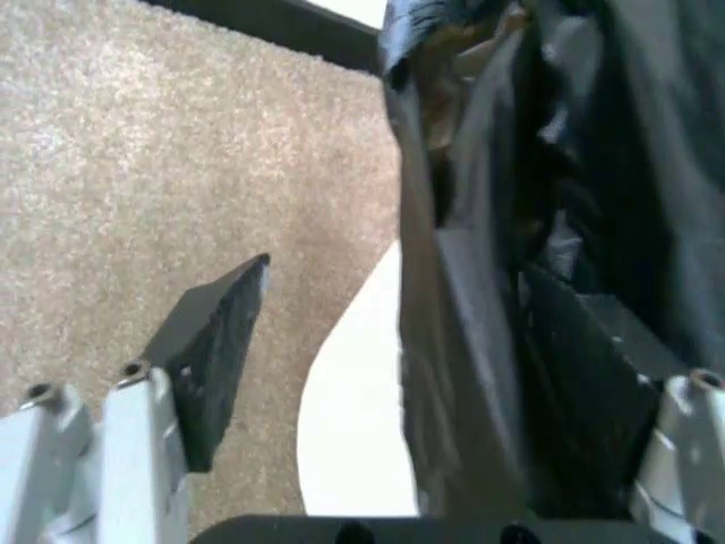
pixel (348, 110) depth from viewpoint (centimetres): 47.5
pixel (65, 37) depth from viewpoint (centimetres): 33.7
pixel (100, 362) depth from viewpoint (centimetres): 28.3
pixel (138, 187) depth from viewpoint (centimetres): 33.1
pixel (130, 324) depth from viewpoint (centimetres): 29.9
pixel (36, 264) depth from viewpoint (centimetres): 28.0
